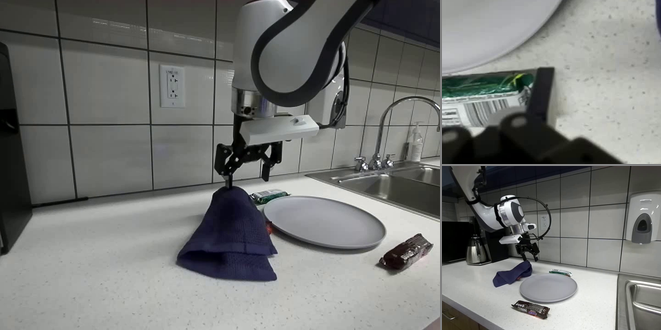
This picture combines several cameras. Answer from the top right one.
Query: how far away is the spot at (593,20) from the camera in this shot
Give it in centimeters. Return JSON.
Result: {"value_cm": 25.1}
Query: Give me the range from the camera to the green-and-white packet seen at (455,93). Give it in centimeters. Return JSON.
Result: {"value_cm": 28.8}
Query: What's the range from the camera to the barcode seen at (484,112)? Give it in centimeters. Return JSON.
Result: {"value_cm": 28.9}
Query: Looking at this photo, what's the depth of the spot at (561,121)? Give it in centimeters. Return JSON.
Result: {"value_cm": 31.9}
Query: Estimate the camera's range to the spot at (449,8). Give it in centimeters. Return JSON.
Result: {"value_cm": 26.0}
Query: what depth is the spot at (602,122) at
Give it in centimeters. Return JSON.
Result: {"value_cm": 31.2}
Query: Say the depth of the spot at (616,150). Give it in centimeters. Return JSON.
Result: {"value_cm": 33.2}
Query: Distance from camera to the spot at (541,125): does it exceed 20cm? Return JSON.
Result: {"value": false}
